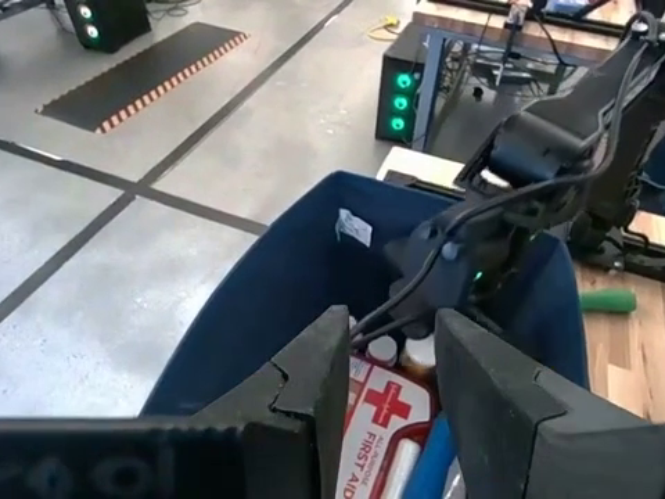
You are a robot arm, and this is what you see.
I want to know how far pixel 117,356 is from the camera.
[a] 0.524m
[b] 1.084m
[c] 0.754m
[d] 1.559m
d
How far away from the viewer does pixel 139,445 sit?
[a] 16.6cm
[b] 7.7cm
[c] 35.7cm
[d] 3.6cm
d
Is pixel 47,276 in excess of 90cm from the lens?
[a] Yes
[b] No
a
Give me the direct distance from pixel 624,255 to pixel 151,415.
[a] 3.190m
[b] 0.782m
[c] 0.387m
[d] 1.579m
b
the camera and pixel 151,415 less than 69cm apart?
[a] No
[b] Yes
b
